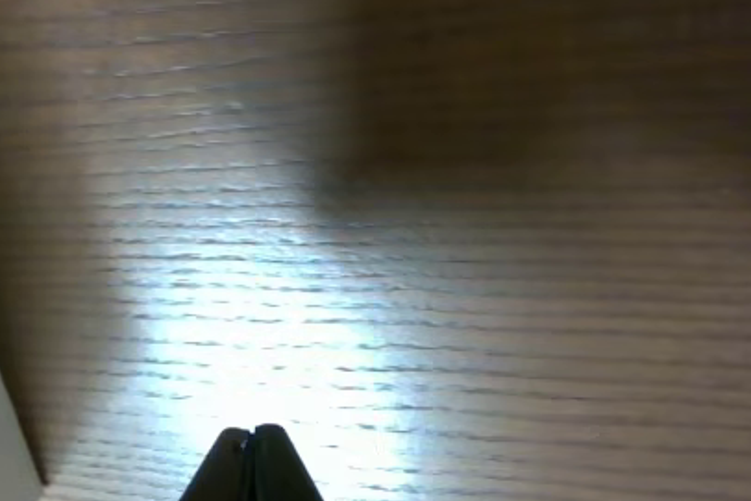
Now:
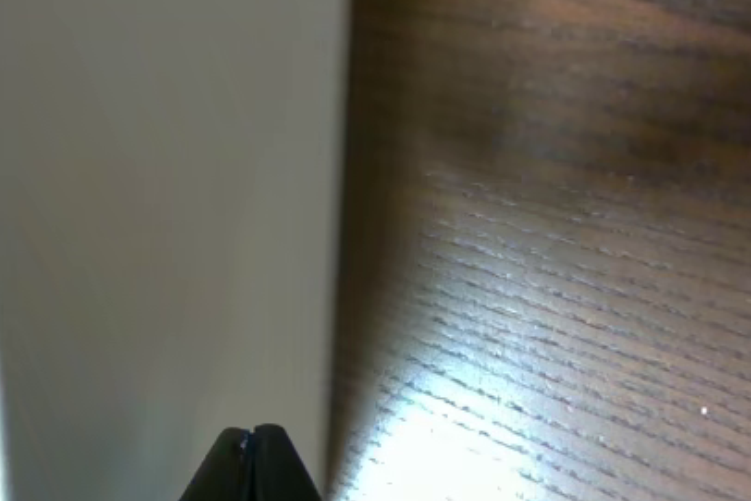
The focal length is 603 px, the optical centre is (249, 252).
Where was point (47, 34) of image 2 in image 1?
out of view
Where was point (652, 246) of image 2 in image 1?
[137, 163]
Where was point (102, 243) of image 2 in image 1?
out of view
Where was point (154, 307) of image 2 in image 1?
out of view
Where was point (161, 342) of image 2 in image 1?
out of view
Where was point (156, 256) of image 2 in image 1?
out of view
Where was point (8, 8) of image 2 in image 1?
out of view
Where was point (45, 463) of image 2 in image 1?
out of view
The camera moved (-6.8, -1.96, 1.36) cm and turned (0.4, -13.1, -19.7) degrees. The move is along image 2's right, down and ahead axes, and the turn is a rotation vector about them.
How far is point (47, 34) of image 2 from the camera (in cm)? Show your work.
In image 1: out of view, so can't triangulate
Depth ≈ 7.2 cm
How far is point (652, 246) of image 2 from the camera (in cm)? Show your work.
In image 1: (137, 163)
Lens distortion: small
Without the rotation = (137, 163) rotated by (-0.4, 13.1, 19.7) degrees = (309, 159)
Disparity in x = 309 − 652 = -343 px
Pixels from centre = 309 − 249 = 60 px
Depth = (focal length × move right − pixels from centre × move ahead) / disparity = (603 × (-6.8) − 60 × 1.36) / (-343) = (-4100.4 − 81.6) / (-343) = -4182 / (-343) = 12.2 cm
